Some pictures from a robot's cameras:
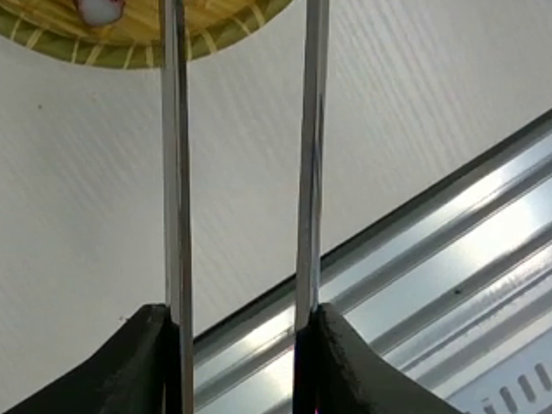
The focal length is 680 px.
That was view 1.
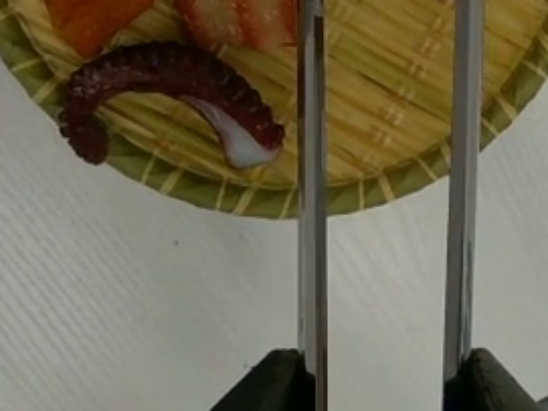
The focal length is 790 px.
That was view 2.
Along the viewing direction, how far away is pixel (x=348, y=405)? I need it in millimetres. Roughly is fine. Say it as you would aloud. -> two hundred eighty-three millimetres
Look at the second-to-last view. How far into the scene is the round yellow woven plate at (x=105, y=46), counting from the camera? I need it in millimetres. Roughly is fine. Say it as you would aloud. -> two hundred fifty-two millimetres
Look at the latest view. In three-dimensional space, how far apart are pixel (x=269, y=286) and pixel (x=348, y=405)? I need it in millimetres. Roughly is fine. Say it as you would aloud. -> fifty-five millimetres
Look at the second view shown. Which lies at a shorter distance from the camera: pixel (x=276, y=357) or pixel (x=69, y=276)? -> pixel (x=276, y=357)
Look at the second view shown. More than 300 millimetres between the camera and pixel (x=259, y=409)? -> no
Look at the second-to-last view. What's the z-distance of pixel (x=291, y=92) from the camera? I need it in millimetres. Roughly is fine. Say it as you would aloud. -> two hundred ninety-two millimetres
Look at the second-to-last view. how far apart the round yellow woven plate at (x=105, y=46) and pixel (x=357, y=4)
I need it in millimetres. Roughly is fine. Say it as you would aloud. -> one hundred eight millimetres
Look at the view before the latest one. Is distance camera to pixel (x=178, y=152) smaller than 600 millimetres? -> yes
